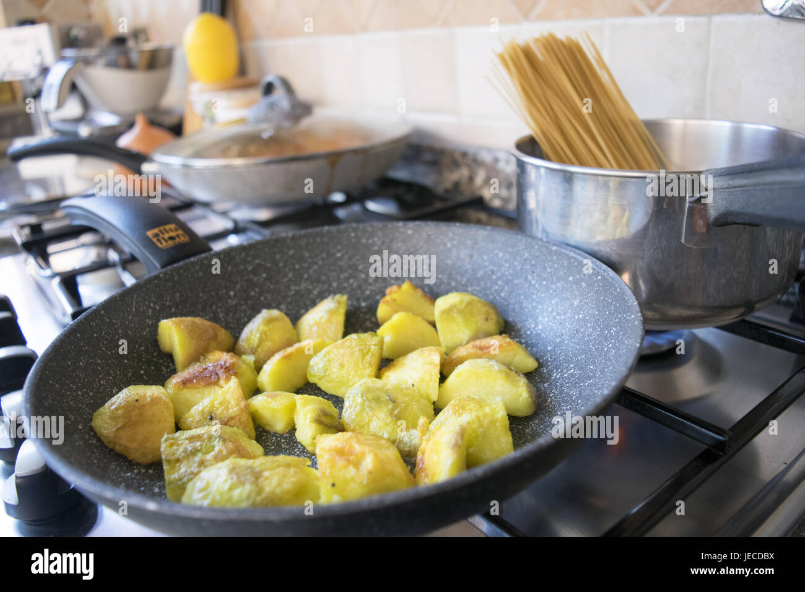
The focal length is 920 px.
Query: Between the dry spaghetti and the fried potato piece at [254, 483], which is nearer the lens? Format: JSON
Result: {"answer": "fried potato piece"}
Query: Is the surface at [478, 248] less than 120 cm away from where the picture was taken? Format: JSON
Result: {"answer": true}
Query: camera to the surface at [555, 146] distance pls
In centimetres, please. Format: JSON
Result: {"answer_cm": 50.8}
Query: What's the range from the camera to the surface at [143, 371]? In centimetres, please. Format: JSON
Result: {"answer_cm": 50.0}
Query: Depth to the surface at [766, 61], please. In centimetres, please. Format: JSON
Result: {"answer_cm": 52.0}
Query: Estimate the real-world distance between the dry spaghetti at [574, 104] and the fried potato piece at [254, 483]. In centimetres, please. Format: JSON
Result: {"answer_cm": 27.0}
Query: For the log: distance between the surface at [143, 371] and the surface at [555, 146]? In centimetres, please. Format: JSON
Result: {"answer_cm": 25.6}
